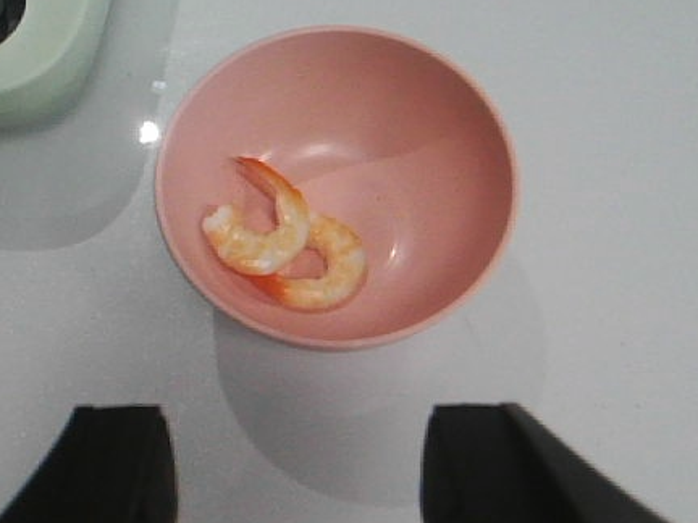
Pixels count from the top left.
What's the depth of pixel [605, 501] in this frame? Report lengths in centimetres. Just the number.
8.8

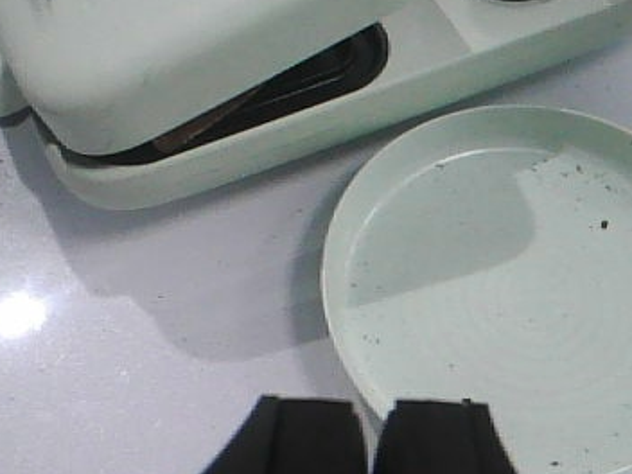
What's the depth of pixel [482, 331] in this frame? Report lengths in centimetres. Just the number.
36.6

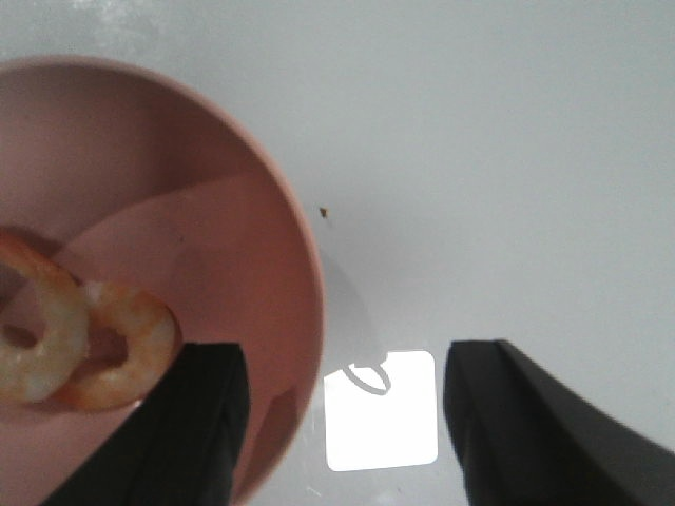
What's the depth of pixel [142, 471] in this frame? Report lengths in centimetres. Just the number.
7.5

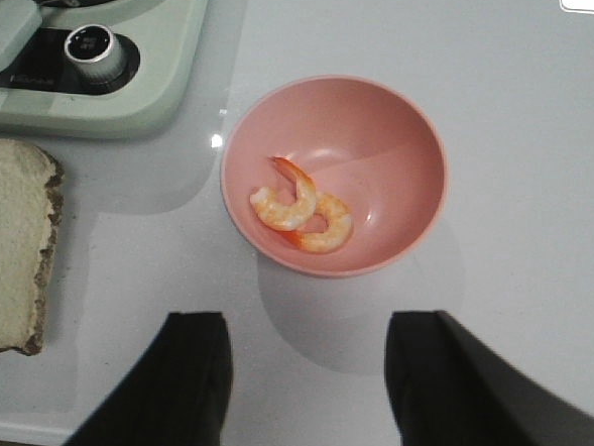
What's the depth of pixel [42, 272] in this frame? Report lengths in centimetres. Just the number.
30.5

